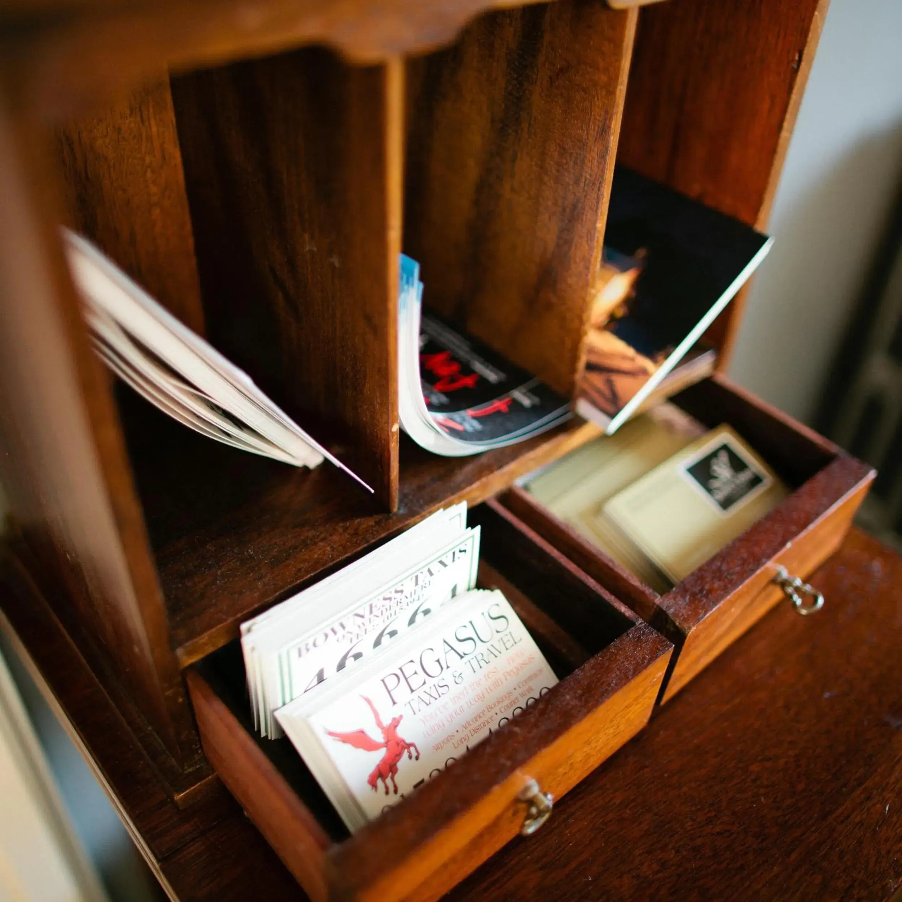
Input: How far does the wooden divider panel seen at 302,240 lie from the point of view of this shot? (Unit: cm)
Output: 49.2
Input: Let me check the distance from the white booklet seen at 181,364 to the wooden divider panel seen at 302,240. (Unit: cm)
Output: 6.6
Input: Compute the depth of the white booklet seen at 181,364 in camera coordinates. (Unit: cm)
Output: 48.0
